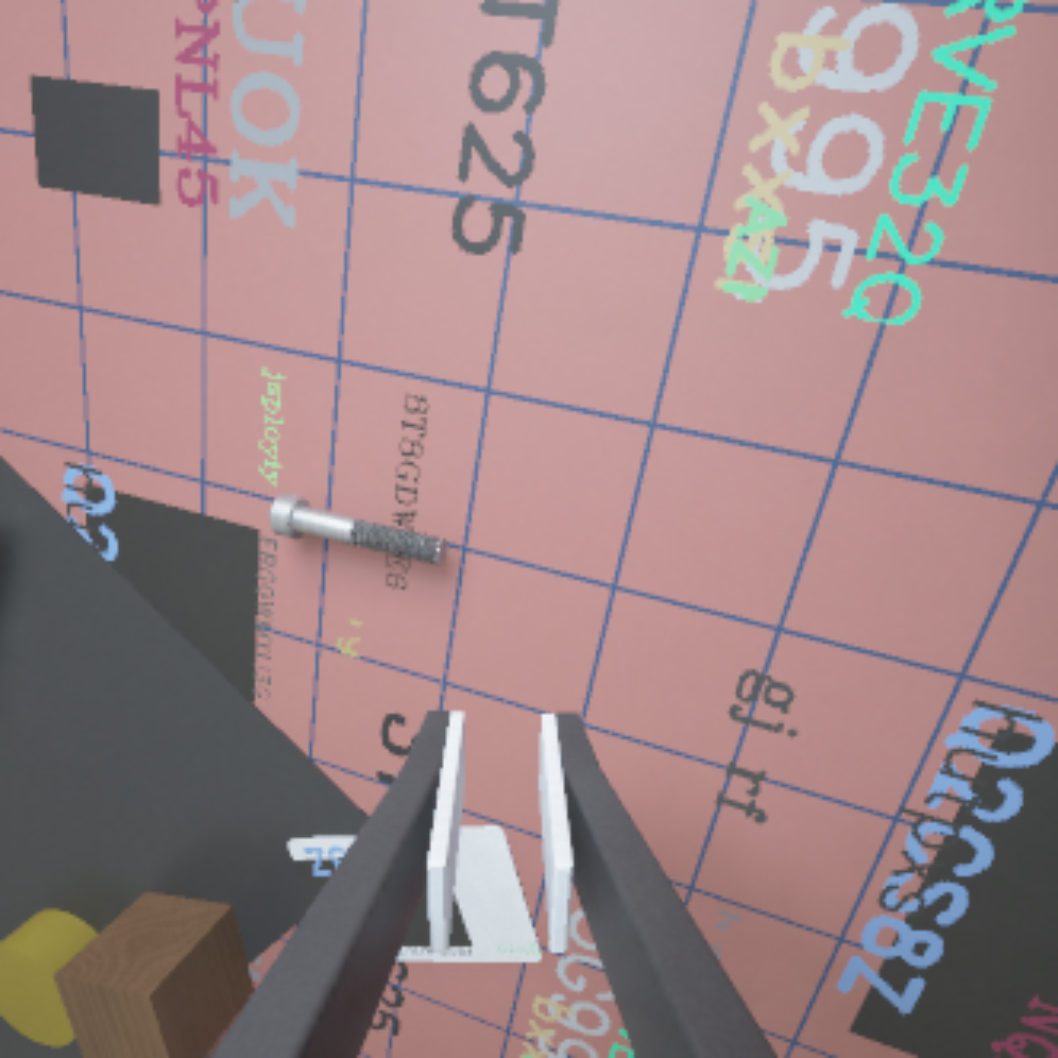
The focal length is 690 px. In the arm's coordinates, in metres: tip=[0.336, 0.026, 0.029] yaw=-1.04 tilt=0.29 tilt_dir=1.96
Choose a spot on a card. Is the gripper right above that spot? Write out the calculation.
Card: at (479, 900)
Where the gripper would land: (582, 611)
Gap right in the picture ≈ -0.028 m
Gap up in the picture ≈ -0.107 m
Picture right, in the arm's axes = (cos(yaw), sin(yaw)) = (cos(-1.04), sin(-1.04)) = (0.506, -0.862)
Picture up, in the arm's axes = (-sin(yaw), cos(yaw)) = (0.862, 0.506)
Move = gap right × picture right + gap up × picture up = -0.028 × (0.506, -0.862) + (-0.107) × (0.862, 0.506) = (-0.106, -0.030) m
New position = tip + move = (0.336, 0.026) + (-0.106, -0.030) = (0.230, -0.004) m
Distance to move = √((-0.106)² + (-0.030)²) = 0.110 m
Lined up (within 0.02 m)? 0.110 ≥ 0.02, so no
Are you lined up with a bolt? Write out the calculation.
Bolt: at (355, 530)
Where the gripper would land: (582, 611)
Gap right in the picture ≈ -0.064 m
Gap up in the picture ≈ 0.019 m
Picture right, in the arm's axes = (cos(yaw), sin(yaw)) = (cos(-1.04), sin(-1.04)) = (0.506, -0.862)
Picture up, in the arm's axes = (-sin(yaw), cos(yaw)) = (0.862, 0.506)
Move = gap right × picture right + gap up × picture up = -0.064 × (0.506, -0.862) + 0.019 × (0.862, 0.506) = (-0.016, 0.065) m
New position = tip + move = (0.336, 0.026) + (-0.016, 0.065) = (0.320, 0.091) m
Distance to move = √((-0.016)² + 0.065²) = 0.067 m
Lined up (within 0.02 m)? 0.067 ≥ 0.02, so no
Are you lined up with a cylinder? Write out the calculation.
Cylinder: at (30, 973)
Where the gripper would land: (582, 611)
Gap right in the picture ≈ -0.219 m
Gap up in the picture ≈ -0.180 m
Picture right, in the arm's axes = (cos(yaw), sin(yaw)) = (cos(-1.04), sin(-1.04)) = (0.506, -0.862)
Picture up, in the arm's axes = (-sin(yaw), cos(yaw)) = (0.862, 0.506)
Move = gap right × picture right + gap up × picture up = -0.219 × (0.506, -0.862) + (-0.180) × (0.862, 0.506) = (-0.266, 0.098) m
New position = tip + move = (0.336, 0.026) + (-0.266, 0.098) = (0.070, 0.124) m
Distance to move = √((-0.266)² + 0.098²) = 0.283 m
Lined up (within 0.02 m)? 0.283 ≥ 0.02, so no
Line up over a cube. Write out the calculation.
Cube: at (157, 989)
Where the gripper would land: (582, 611)
Gap right in the picture ≈ -0.132 m
Gap up in the picture ≈ -0.140 m
Picture right, in the arm's axes = (cos(yaw), sin(yaw)) = (cos(-1.04), sin(-1.04)) = (0.506, -0.862)
Picture up, in the arm's axes = (-sin(yaw), cos(yaw)) = (0.862, 0.506)
Move = gap right × picture right + gap up × picture up = -0.132 × (0.506, -0.862) + (-0.140) × (0.862, 0.506) = (-0.187, 0.043) m
New position = tip + move = (0.336, 0.026) + (-0.187, 0.043) = (0.149, 0.069) m
Distance to move = √((-0.187)² + 0.043²) = 0.192 m
Lined up to begin with (within 0.02 m)? 0.192 ≥ 0.02, so no
